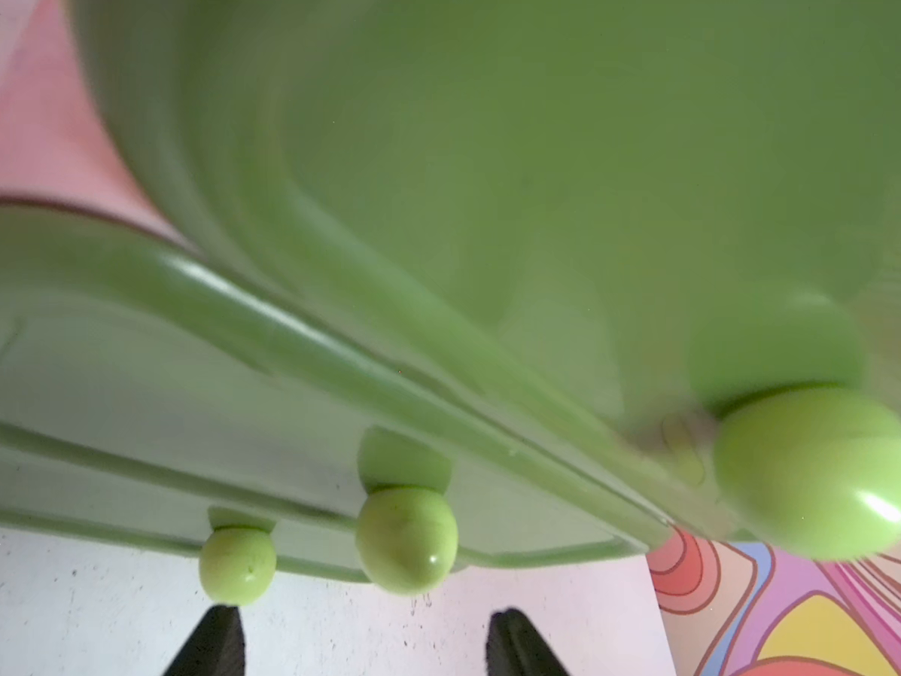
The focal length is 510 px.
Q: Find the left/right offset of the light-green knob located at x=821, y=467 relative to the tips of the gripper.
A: 2.1 in right
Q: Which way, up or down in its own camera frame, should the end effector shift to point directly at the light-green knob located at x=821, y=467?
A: up
